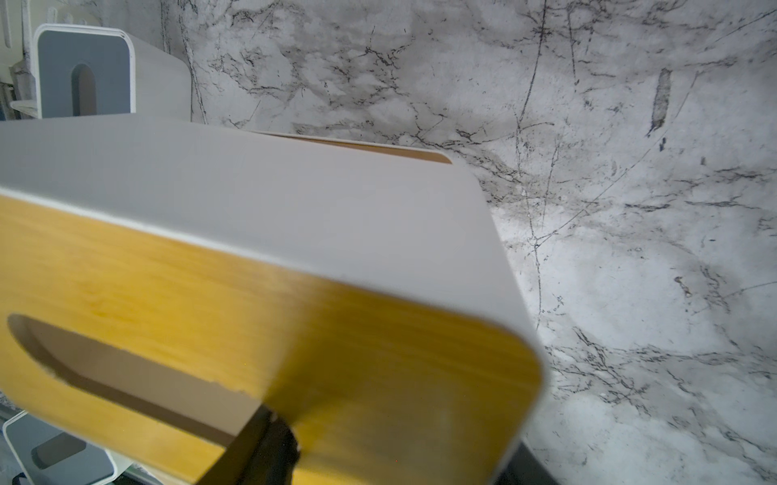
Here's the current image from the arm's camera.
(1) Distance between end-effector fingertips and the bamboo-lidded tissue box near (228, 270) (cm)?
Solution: 6.9 centimetres away.
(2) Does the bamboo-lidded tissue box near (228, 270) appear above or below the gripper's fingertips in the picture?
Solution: The bamboo-lidded tissue box near (228, 270) appears above the gripper's fingertips in the picture.
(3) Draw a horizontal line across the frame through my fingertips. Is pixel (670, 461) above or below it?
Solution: In the frame, pixel (670, 461) is below the fingertips.
